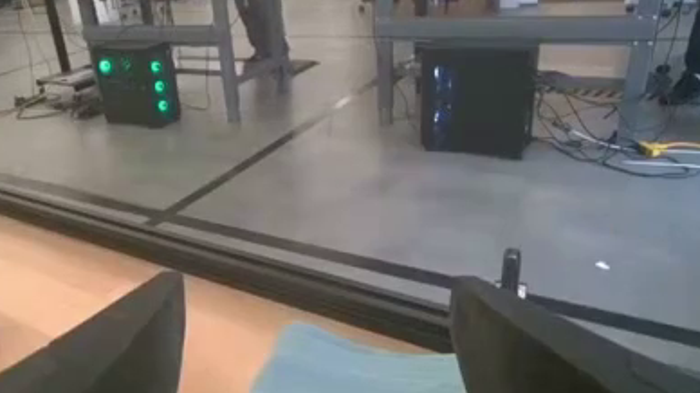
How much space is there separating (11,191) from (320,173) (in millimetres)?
2097

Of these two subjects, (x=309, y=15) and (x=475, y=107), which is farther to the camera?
(x=309, y=15)

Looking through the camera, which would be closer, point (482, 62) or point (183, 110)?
point (482, 62)

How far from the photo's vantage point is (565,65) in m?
3.349

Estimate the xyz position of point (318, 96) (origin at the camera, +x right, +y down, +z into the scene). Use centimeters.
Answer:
(-20.4, -60.6, 356.9)

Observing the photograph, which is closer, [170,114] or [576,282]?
[576,282]

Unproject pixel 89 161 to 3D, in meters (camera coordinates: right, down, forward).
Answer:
(-1.368, -0.187, 2.901)

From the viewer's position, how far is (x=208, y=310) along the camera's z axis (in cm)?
37.7

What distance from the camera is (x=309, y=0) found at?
4.053 m

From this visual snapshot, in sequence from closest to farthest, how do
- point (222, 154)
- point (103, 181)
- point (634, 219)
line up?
1. point (634, 219)
2. point (103, 181)
3. point (222, 154)

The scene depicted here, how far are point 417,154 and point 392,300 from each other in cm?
244.3

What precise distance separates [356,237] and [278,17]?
1.954 meters

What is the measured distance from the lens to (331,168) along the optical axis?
8.784 feet

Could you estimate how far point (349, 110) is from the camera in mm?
3363

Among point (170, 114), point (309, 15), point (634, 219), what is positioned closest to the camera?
point (634, 219)

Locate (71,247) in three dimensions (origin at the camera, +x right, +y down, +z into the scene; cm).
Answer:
(-23.6, 4.3, 46.4)

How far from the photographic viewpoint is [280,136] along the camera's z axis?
10.121 feet

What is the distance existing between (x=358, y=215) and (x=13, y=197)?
5.859 ft

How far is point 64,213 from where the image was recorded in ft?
1.608

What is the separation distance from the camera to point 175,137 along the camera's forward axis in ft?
10.328

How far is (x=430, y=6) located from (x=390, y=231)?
1.444 m

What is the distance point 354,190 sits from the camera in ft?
8.143

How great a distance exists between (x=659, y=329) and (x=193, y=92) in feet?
9.631
